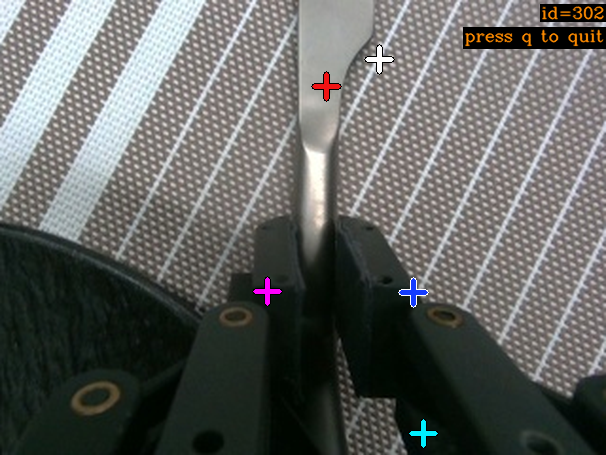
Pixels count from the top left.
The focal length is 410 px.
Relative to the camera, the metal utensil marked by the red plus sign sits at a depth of 93mm.
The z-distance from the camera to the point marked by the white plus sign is 114mm.
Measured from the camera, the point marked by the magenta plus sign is 73mm away.
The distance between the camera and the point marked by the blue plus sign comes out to 75mm.
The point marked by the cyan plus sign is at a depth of 67mm.
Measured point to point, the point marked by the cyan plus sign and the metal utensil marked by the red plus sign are 71mm apart.
